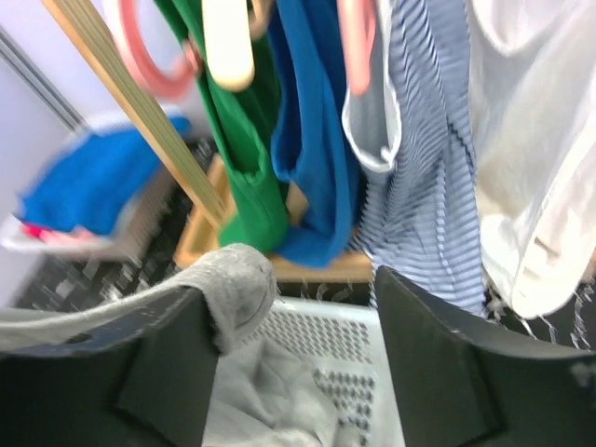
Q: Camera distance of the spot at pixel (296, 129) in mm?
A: about 300 millimeters
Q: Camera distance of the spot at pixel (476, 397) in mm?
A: about 63 millimeters
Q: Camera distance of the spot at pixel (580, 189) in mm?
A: about 288 millimeters
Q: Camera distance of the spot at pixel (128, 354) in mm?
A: about 69 millimeters
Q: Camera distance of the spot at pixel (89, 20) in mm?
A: about 394 millimeters
